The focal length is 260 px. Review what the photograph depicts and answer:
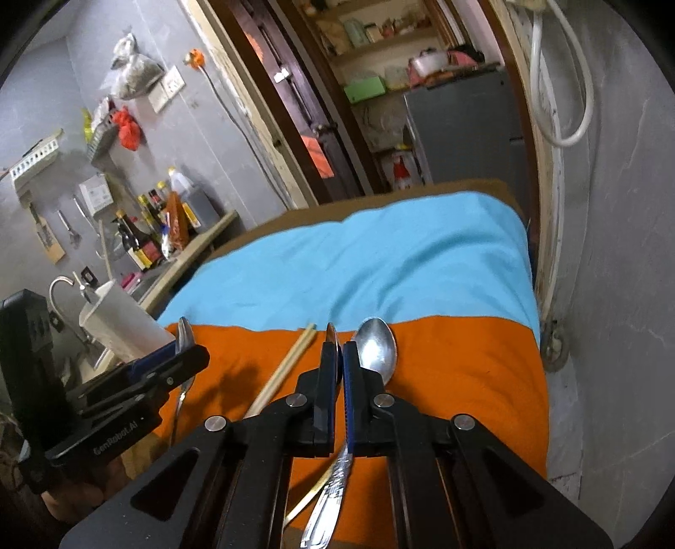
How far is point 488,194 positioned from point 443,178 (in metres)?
0.76

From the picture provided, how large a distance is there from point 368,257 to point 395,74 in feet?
5.80

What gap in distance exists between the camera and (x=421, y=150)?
0.89 meters

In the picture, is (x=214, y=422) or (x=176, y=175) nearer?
(x=214, y=422)

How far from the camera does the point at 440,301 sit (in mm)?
186

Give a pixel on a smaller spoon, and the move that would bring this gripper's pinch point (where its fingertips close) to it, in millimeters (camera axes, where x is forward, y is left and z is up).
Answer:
[331, 486], offset (-16, 3, -79)

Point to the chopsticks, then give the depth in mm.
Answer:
[291,363], 198 mm

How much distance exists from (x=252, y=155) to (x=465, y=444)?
76.3 centimetres

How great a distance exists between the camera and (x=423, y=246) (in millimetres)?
217

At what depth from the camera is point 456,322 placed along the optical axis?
169 mm

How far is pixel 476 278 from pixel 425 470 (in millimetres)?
170

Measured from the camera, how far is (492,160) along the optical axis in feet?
2.52

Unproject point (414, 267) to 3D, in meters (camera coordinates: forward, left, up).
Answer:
(0.215, -0.068, 0.013)

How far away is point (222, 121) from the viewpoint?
582 mm

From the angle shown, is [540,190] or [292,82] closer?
[540,190]

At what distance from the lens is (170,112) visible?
570mm

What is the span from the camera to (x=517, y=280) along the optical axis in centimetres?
17.6

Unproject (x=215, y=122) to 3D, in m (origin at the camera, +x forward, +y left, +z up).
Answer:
(0.587, 0.344, 0.459)

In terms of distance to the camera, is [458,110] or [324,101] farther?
[324,101]
